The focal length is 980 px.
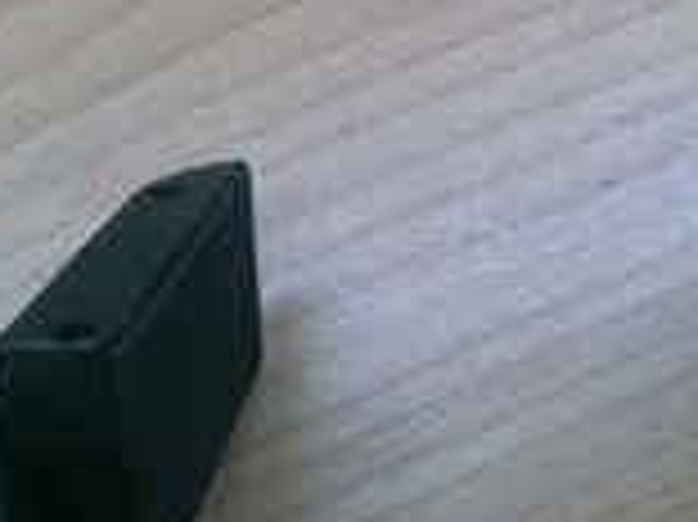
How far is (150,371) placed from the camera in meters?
0.073

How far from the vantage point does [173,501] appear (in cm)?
7.8

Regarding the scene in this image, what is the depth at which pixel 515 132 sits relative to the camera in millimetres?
121

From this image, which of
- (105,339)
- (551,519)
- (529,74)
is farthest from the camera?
(529,74)

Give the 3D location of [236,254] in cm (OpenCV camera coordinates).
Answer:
(-1.0, -0.1, 9.1)

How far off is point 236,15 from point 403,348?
52 millimetres

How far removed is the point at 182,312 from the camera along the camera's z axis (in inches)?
3.09

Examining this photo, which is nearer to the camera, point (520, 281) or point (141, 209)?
point (141, 209)

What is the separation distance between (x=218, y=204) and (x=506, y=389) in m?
0.040

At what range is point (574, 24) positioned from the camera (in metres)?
0.127

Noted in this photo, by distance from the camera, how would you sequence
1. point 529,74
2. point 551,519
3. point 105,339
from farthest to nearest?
point 529,74, point 551,519, point 105,339

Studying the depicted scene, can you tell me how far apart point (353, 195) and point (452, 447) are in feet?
0.107

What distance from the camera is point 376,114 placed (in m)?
0.124

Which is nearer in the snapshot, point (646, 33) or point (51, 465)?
point (51, 465)

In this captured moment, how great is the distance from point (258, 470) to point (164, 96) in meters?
0.050

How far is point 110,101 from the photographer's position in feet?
0.421

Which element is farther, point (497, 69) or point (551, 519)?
point (497, 69)

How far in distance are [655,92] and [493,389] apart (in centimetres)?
4.5

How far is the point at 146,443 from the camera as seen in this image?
7.3 centimetres

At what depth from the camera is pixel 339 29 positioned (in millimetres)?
130

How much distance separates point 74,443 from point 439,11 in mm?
81

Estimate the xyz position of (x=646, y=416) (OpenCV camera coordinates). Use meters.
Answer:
(0.032, 0.017, 0.105)

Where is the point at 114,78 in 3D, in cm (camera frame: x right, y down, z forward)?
(-3.0, -2.4, 12.9)
